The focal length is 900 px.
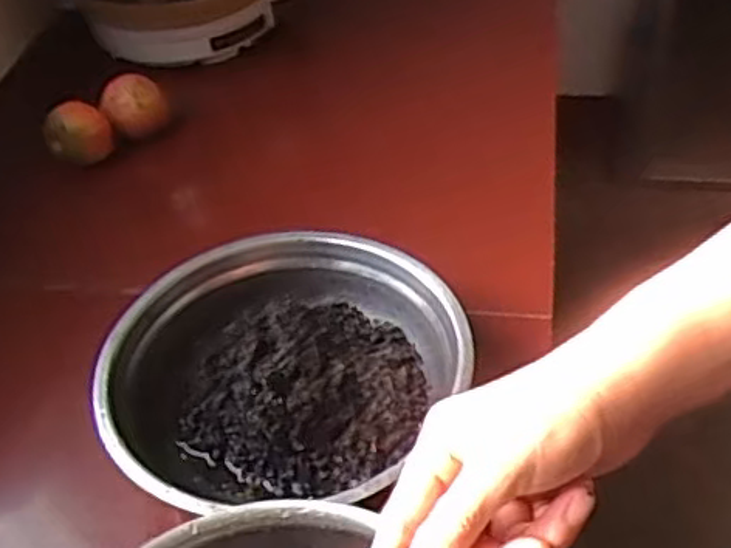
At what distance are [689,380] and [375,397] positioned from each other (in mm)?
271

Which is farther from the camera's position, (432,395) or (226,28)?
(226,28)

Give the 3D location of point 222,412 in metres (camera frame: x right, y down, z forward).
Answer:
(-0.096, 0.093, 0.605)

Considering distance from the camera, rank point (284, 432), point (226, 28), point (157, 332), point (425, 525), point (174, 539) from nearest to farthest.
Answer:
point (425, 525) → point (174, 539) → point (284, 432) → point (157, 332) → point (226, 28)

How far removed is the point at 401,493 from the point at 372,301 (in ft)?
0.945

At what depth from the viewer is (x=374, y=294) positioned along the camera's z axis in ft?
2.238

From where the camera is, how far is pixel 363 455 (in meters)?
0.586

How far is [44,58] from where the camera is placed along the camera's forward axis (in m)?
0.970

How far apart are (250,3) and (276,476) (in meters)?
0.566

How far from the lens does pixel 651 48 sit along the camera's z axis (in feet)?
6.334

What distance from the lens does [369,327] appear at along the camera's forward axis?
66.8 centimetres

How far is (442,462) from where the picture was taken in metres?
0.399

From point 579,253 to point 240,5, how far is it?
51.37 inches

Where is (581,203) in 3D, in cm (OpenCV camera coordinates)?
(49.4, -16.1, 203.0)

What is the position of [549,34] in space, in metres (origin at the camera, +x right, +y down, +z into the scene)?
(0.374, -0.488, 1.811)

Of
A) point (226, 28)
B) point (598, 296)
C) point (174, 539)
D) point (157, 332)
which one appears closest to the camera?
point (174, 539)

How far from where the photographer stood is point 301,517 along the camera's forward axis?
481 mm

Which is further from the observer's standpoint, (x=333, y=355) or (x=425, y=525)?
(x=333, y=355)

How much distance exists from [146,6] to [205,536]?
1.986 ft

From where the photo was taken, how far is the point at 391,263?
66.8cm

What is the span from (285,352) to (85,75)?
21.05 inches

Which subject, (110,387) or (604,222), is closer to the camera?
(110,387)

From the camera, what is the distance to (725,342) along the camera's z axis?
37.0cm
